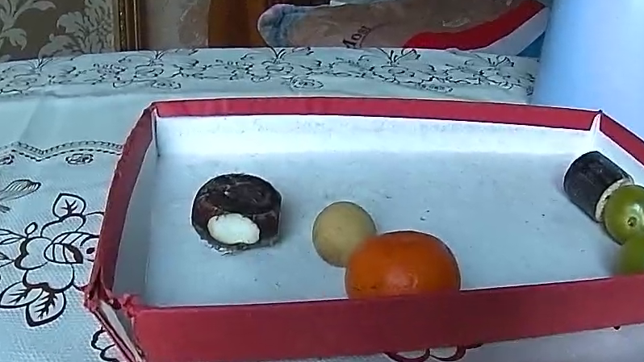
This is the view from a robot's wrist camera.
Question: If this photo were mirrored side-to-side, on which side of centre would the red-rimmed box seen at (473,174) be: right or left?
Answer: Left

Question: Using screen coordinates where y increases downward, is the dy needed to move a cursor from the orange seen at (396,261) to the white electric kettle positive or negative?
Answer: Negative

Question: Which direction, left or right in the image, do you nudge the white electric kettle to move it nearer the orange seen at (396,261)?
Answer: Left

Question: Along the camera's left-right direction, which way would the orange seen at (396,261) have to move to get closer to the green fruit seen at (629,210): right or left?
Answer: Right

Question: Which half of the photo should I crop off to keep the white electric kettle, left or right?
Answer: Left

